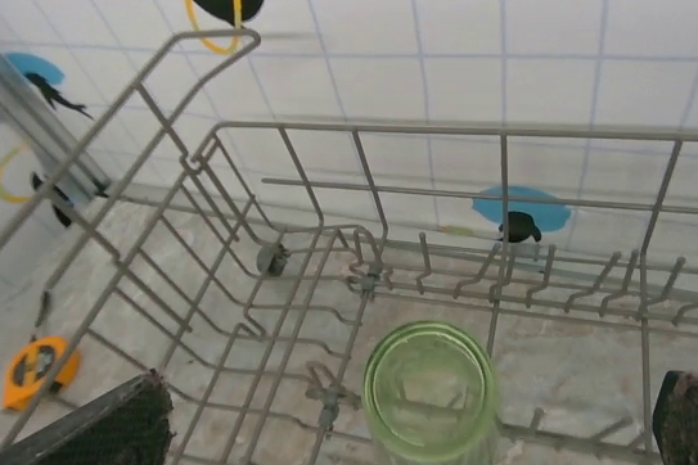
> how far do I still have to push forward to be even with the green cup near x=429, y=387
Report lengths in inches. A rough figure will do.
~9 inches
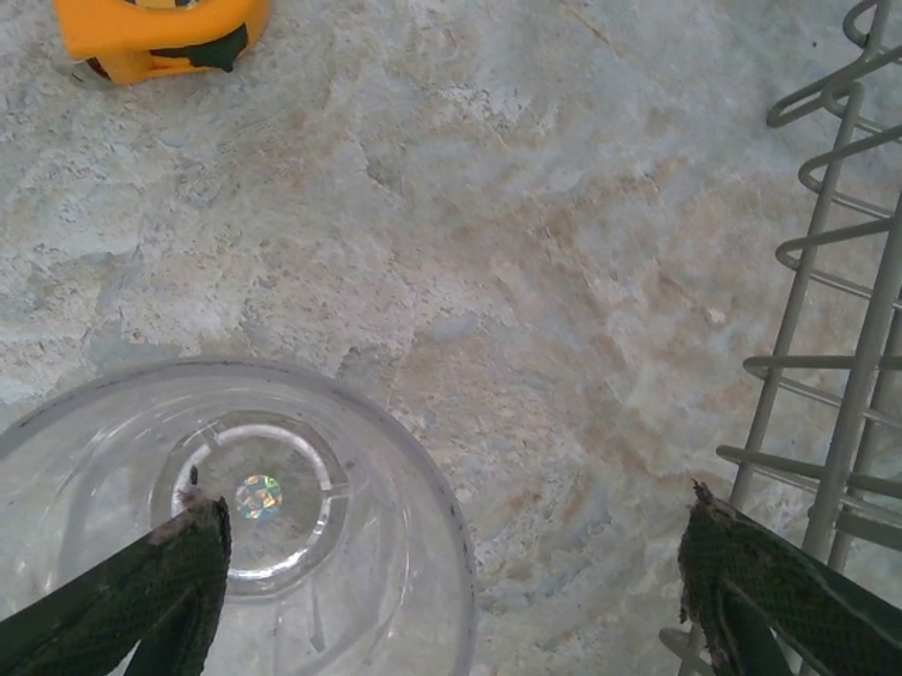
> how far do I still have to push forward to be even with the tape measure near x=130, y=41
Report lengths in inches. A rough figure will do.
~4 inches
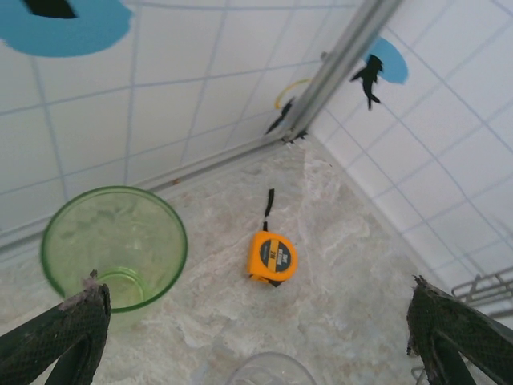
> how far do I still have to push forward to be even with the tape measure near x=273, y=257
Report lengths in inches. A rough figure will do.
~9 inches
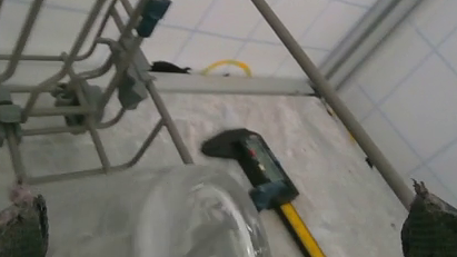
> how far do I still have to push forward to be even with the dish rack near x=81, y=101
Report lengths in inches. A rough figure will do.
~6 inches
